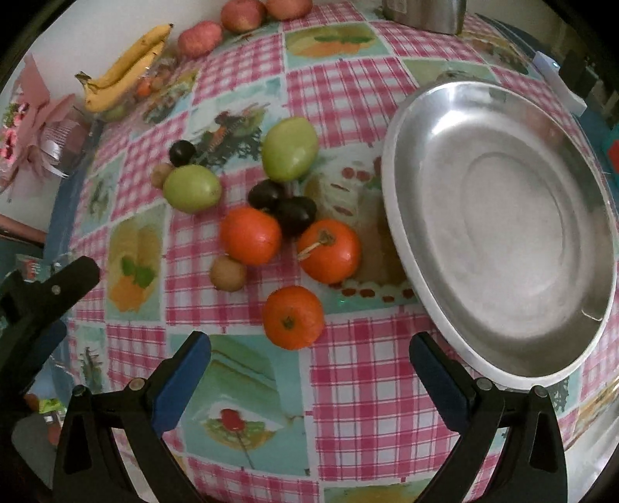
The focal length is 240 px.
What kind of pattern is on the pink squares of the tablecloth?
Pink and white checks
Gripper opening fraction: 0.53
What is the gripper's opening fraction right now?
0.53
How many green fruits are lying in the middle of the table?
Two
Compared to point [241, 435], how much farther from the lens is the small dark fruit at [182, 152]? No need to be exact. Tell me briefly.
0.04 metres, approximately.
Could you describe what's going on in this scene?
A table covered with a checked, food-printed cloth holds a loose group of green, orange-red, dark and brown round fruits, with a big oval metal basin to the right. Bananas and some reddish fruits sit toward the far end. Dark gripper fingers reach in from the bottom of the view.
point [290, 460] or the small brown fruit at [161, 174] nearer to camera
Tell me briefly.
Point [290, 460] is closer to the camera.
